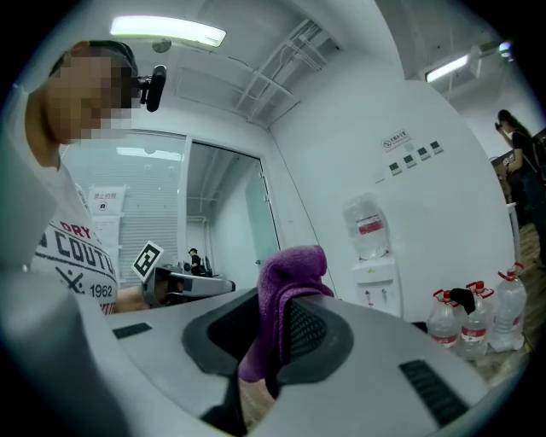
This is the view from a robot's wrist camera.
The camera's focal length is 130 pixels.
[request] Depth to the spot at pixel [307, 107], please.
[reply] 1.286 m
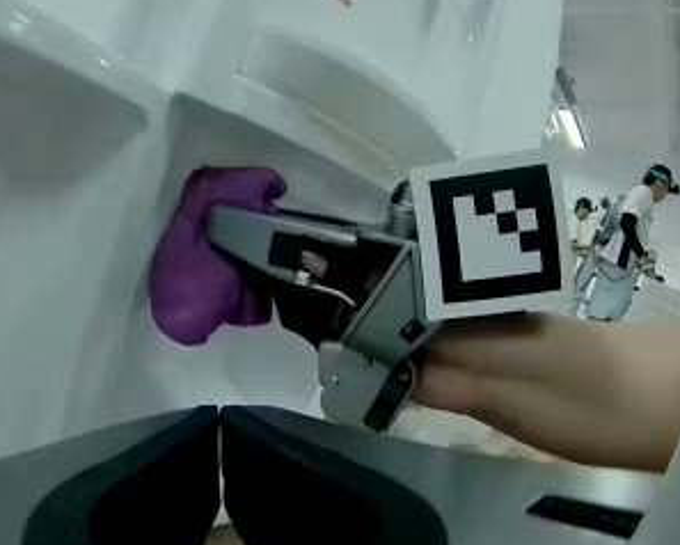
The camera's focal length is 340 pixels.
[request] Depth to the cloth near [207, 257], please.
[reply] 0.202 m
